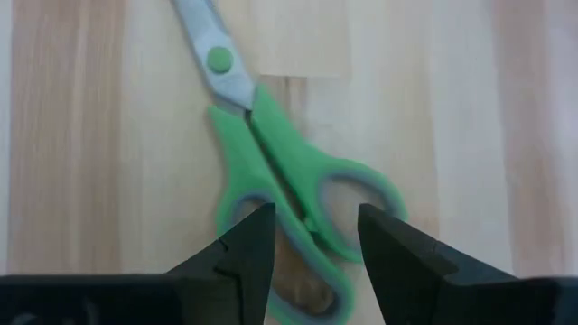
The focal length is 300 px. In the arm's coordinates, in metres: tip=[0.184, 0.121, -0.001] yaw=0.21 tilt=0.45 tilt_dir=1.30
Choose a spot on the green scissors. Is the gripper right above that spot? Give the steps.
Green scissors: pixel (251, 122)
Spot straight below the gripper: (311, 211)
Offset right in the picture ≈ -0.023 m
Offset up in the picture ≈ 0.036 m
Picture right, in the arm's axes = (cos(yaw), sin(yaw)) = (cos(0.21), sin(0.21)) = (0.978, 0.208)
Picture up, in the arm's axes = (-sin(yaw), cos(yaw)) = (-0.208, 0.978)
Move = offset right × picture right + offset up × picture up = -0.023 × (0.978, 0.208) + 0.036 × (-0.208, 0.978) = (-0.030, 0.030) m
New position = tip + move = (0.184, 0.121) + (-0.030, 0.030) = (0.154, 0.151) m
Distance to move = √((-0.030)² + 0.030²) = 0.042 m
Lined up (within 0.02 m)? 0.042 ≥ 0.02, so no
